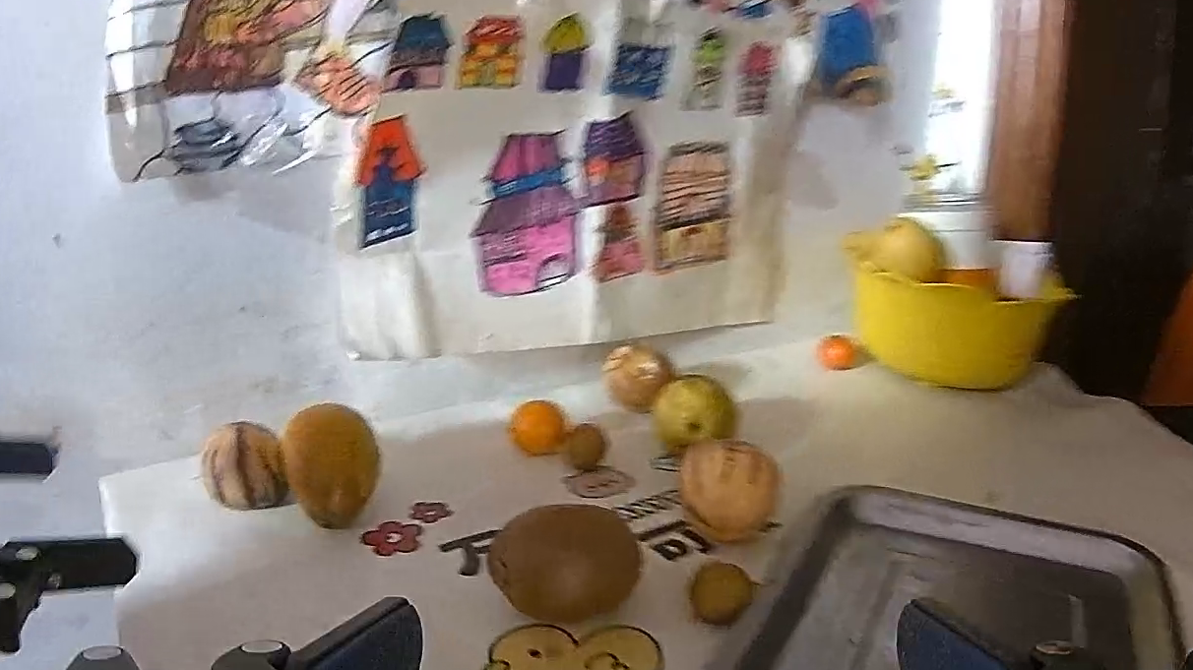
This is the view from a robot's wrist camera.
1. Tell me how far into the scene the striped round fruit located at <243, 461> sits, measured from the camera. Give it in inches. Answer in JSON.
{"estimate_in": 13.6}
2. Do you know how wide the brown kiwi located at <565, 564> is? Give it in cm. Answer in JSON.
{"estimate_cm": 6.4}
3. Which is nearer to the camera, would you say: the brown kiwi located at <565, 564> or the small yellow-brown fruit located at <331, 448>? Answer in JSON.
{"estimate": "brown kiwi"}
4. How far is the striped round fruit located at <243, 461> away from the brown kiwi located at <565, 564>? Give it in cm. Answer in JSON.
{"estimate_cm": 19.2}
